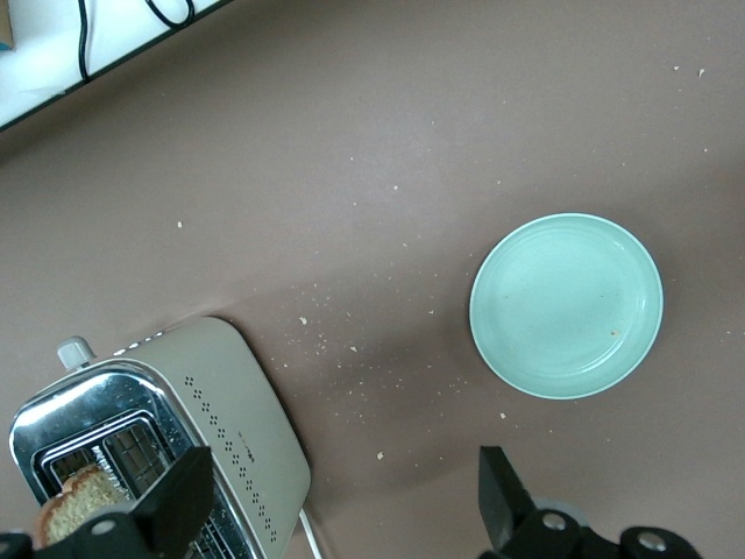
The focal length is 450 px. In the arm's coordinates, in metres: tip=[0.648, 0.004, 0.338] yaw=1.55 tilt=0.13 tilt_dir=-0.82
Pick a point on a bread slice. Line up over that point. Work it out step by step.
Bread slice: pixel (89, 489)
Spot straight below the gripper: (396, 285)
Error right in the image ≈ -0.237 m
Error up in the image ≈ -0.130 m
Image right, in the arm's axes = (cos(yaw), sin(yaw)) = (cos(1.55), sin(1.55)) = (0.021, 1.000)
Image up, in the arm's axes = (-sin(yaw), cos(yaw)) = (-1.000, 0.021)
Move = error right * image right + error up * image up = -0.237 * (0.021, 1.000) + (-0.130) * (-1.000, 0.021) = (0.125, -0.240) m
New position = tip + move = (0.648, 0.004) + (0.125, -0.240) = (0.773, -0.236) m
Length of the move = sqrt(0.125^2 + (-0.240)^2) = 0.271 m
Lined up to begin with (within 0.02 m)? 0.271 >= 0.02, so no
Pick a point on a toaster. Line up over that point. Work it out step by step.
Toaster: pixel (187, 387)
Spot straight below the gripper: (396, 285)
Error right in the image ≈ -0.164 m
Error up in the image ≈ -0.056 m
Image right, in the arm's axes = (cos(yaw), sin(yaw)) = (cos(1.55), sin(1.55)) = (0.021, 1.000)
Image up, in the arm's axes = (-sin(yaw), cos(yaw)) = (-1.000, 0.021)
Move = error right * image right + error up * image up = -0.164 * (0.021, 1.000) + (-0.056) * (-1.000, 0.021) = (0.053, -0.165) m
New position = tip + move = (0.648, 0.004) + (0.053, -0.165) = (0.701, -0.161) m
Length of the move = sqrt(0.053^2 + (-0.165)^2) = 0.173 m
Lined up to begin with (within 0.02 m)? 0.173 >= 0.02, so no
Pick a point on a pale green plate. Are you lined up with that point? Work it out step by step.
Pale green plate: pixel (567, 291)
Spot straight below the gripper: (396, 285)
Error right in the image ≈ 0.184 m
Error up in the image ≈ -0.008 m
Image right, in the arm's axes = (cos(yaw), sin(yaw)) = (cos(1.55), sin(1.55)) = (0.021, 1.000)
Image up, in the arm's axes = (-sin(yaw), cos(yaw)) = (-1.000, 0.021)
Move = error right * image right + error up * image up = 0.184 * (0.021, 1.000) + (-0.008) * (-1.000, 0.021) = (0.012, 0.184) m
New position = tip + move = (0.648, 0.004) + (0.012, 0.184) = (0.660, 0.188) m
Length of the move = sqrt(0.012^2 + 0.184^2) = 0.184 m
Lined up (within 0.02 m)? 0.184 >= 0.02, so no
